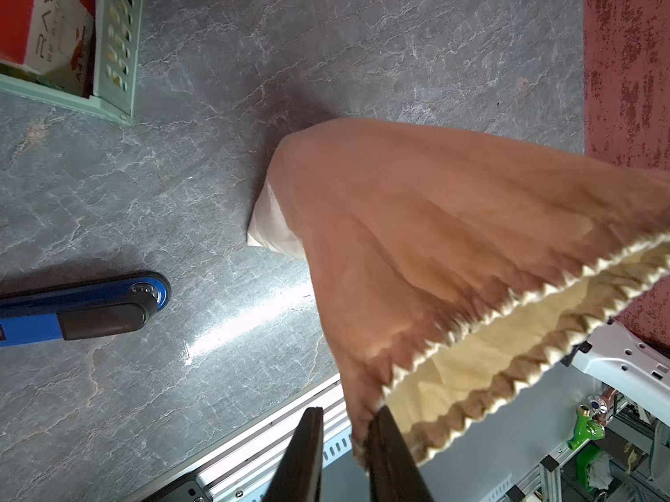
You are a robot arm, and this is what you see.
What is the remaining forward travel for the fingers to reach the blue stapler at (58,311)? 14 cm
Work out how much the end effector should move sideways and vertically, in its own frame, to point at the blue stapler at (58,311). left 24 cm, down 6 cm
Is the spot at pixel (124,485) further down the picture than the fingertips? yes
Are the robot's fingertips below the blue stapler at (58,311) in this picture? yes
